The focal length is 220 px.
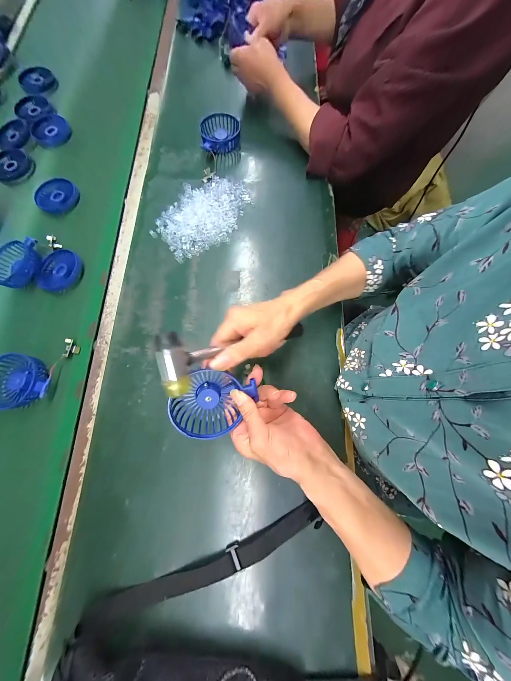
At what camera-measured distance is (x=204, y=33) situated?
586 millimetres

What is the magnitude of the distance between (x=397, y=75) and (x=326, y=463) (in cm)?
57.7

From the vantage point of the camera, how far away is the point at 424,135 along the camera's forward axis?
1.321 ft

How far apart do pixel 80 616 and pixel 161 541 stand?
0.109m

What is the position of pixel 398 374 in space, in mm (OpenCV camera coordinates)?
(172, 40, 258)

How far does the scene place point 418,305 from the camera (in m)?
0.255

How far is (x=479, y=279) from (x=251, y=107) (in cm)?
65.5

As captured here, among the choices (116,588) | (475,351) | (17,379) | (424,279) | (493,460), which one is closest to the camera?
(493,460)

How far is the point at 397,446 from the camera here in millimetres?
250

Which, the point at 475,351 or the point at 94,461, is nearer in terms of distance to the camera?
the point at 475,351

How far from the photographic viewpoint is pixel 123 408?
349mm

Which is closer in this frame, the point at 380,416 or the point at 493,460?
the point at 493,460

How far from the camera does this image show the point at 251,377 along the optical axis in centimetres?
27.3

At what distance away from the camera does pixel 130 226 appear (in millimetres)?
442

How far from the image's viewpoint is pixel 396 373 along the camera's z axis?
0.854 ft

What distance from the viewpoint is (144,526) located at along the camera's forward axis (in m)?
0.304

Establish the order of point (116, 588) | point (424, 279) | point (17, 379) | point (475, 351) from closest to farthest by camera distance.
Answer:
point (475, 351) → point (424, 279) → point (116, 588) → point (17, 379)

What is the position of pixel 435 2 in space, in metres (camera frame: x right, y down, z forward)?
(0.237, -0.444, 0.284)

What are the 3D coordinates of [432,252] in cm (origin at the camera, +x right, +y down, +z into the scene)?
(21.4, -10.6, 26.1)

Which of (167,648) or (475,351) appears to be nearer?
(475,351)

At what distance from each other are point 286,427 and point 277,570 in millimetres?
220

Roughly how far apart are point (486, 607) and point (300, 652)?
0.797 feet

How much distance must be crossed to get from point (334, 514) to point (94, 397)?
0.382m
